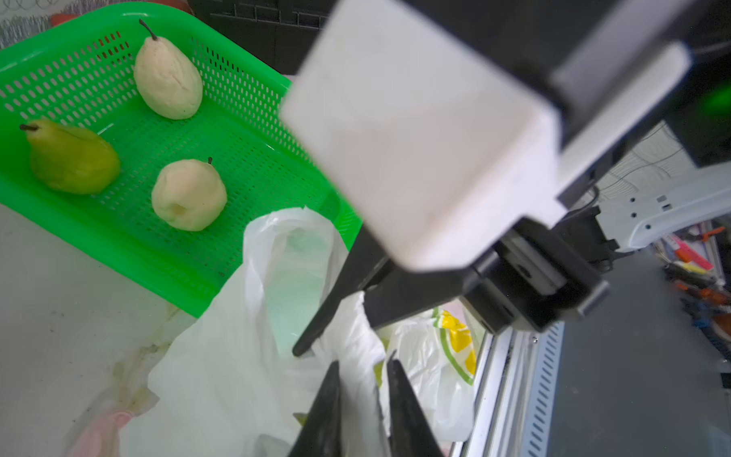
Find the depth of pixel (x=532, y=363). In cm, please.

approximately 42.7 cm

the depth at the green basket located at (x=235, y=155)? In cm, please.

approximately 38.6 cm

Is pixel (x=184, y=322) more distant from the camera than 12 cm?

yes

